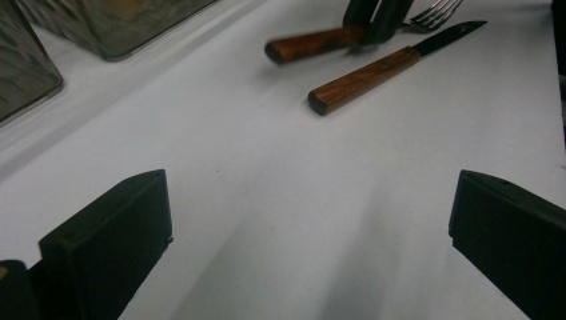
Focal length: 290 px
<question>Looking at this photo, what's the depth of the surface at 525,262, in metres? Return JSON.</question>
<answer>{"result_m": 0.064}</answer>
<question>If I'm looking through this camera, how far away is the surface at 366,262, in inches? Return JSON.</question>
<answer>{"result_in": 5.0}</answer>
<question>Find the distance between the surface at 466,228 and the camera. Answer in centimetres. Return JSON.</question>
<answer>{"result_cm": 7.8}</answer>
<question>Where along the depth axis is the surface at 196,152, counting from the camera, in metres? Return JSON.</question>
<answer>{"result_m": 0.153}</answer>
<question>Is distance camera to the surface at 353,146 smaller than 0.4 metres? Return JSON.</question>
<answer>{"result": true}</answer>
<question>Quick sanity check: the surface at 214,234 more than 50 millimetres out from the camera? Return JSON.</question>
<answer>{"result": true}</answer>
